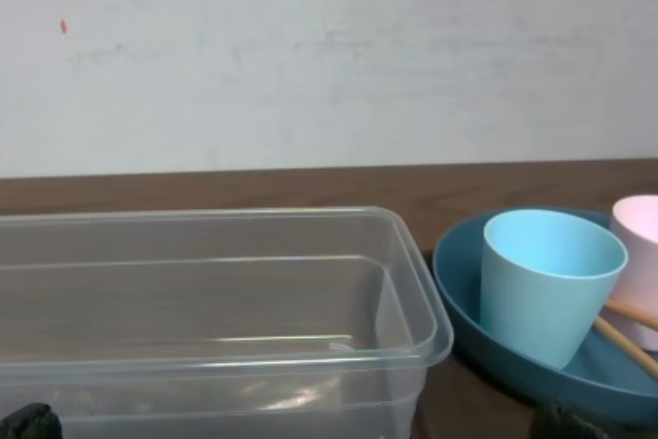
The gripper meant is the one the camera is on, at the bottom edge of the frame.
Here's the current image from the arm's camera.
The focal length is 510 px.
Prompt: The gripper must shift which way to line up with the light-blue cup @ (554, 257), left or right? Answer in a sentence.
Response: Relative to the gripper, the light-blue cup @ (554, 257) is on the right.

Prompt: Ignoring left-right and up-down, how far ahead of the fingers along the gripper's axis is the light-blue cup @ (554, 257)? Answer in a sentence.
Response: Only counting the approach direction, the light-blue cup @ (554, 257) is forward of the fingertip plane by 218 mm.

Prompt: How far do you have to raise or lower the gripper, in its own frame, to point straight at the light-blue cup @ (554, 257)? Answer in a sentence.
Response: The gripper's vertical error to the light-blue cup @ (554, 257), expressed in its own frame, is 76 mm down.

